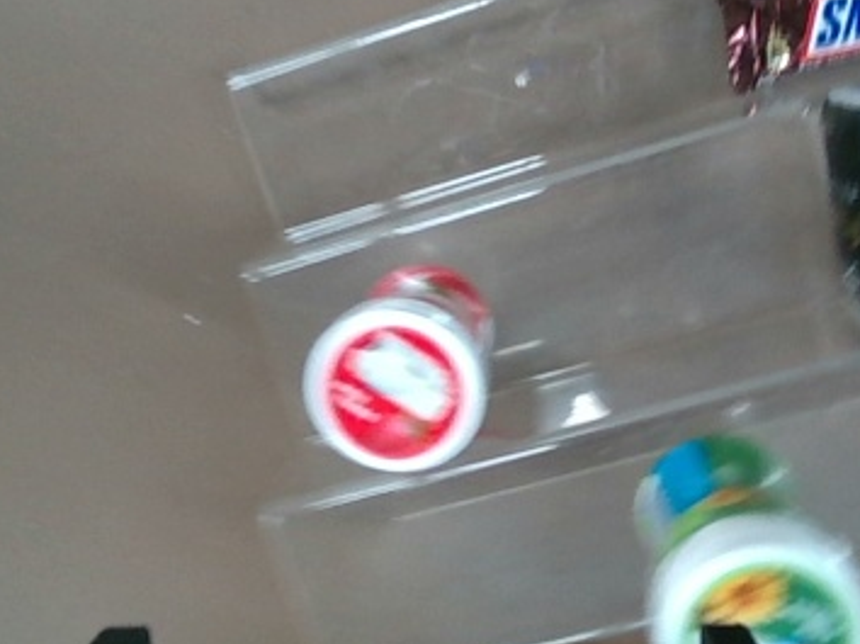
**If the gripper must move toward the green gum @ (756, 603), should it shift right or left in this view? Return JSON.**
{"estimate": "right"}

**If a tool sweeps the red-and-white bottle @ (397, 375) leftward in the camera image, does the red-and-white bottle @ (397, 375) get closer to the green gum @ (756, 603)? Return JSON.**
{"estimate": "no"}

